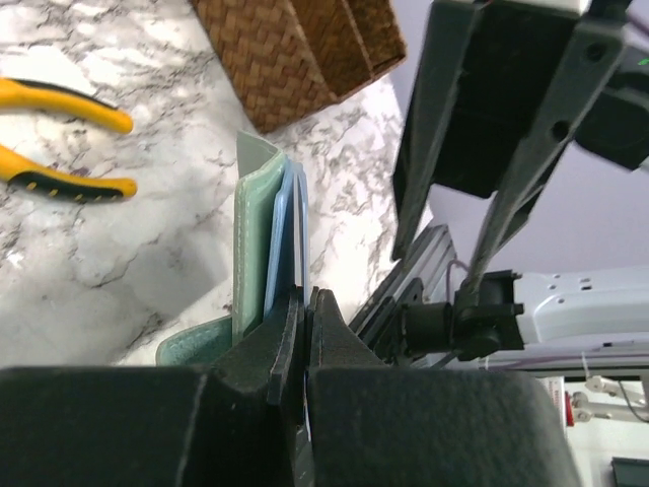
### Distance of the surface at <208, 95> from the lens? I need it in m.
0.305 metres

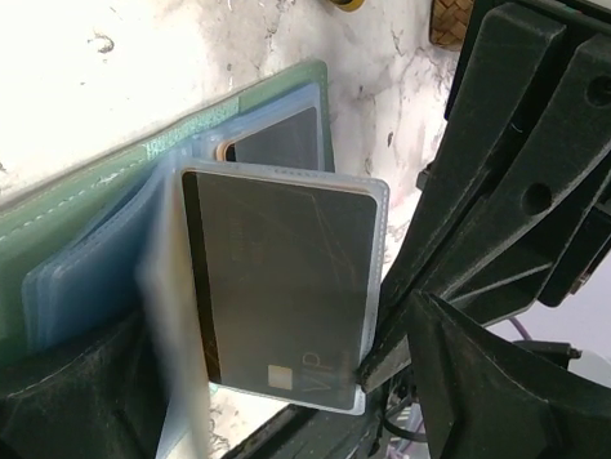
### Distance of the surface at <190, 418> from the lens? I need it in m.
0.171 metres

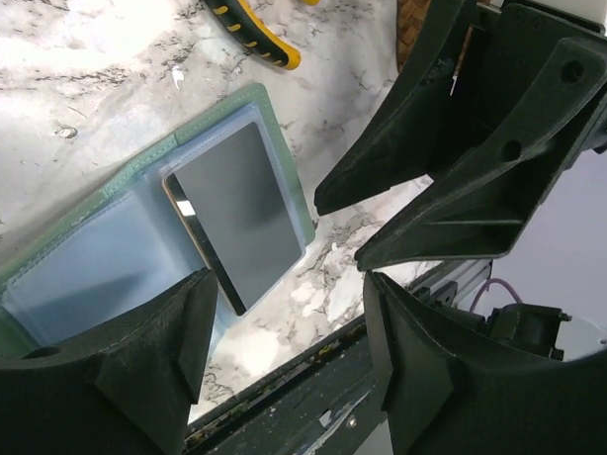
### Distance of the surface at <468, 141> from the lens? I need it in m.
0.206 metres

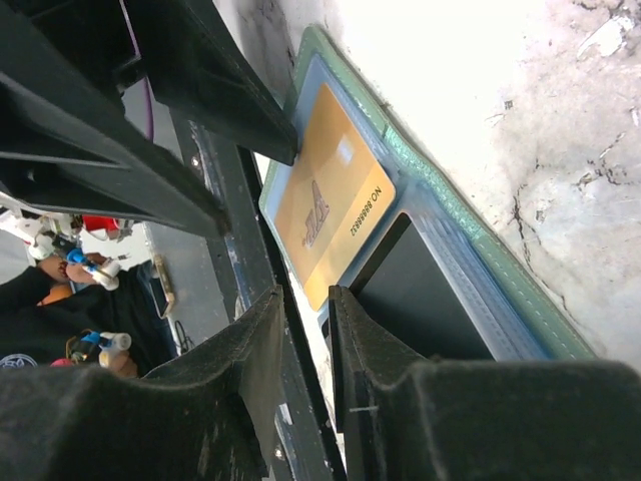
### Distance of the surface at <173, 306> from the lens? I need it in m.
0.626 metres

